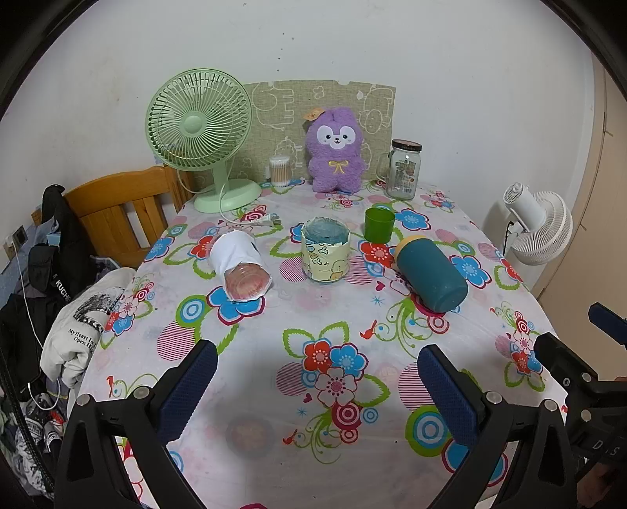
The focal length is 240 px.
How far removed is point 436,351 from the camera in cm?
9.7

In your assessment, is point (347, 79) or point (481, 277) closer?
point (481, 277)

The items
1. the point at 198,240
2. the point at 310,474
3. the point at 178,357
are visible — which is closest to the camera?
the point at 310,474

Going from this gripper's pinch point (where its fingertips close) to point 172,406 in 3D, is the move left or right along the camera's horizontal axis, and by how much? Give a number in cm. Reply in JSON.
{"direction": "left", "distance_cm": 5.1}

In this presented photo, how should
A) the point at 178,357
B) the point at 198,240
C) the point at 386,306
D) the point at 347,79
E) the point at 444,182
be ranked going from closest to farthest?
the point at 178,357 < the point at 386,306 < the point at 198,240 < the point at 347,79 < the point at 444,182

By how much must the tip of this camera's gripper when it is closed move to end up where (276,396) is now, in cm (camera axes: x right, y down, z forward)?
(-3.8, 8.5, 8.1)

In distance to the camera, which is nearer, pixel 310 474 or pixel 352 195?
pixel 310 474

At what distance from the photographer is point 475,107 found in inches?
18.74

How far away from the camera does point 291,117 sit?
0.523 m

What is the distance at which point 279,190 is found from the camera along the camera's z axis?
1.896 ft

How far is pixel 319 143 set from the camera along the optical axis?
0.505 meters

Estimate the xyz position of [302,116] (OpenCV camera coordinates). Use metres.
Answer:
(-0.034, -0.401, 0.523)

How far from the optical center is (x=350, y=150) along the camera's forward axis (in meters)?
0.505

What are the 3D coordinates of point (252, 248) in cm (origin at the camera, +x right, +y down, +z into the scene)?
(-8.0, -3.2, 29.7)

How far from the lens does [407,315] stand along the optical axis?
28.4cm

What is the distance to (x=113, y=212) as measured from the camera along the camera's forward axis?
0.587 meters

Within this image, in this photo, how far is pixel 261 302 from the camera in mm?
304

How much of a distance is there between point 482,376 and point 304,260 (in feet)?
0.891

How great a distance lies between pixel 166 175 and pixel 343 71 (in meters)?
0.550

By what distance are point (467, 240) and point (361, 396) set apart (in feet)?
1.249

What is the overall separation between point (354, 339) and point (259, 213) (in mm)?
342

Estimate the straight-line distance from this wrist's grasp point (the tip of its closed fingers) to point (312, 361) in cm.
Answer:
12.5

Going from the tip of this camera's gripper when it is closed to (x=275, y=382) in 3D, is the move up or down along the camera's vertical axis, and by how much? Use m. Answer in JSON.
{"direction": "down", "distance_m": 0.075}

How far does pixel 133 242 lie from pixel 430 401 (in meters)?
0.959

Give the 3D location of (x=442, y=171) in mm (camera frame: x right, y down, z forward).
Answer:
(393, -316, 626)

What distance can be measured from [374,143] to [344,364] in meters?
0.577

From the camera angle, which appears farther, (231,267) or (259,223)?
(259,223)
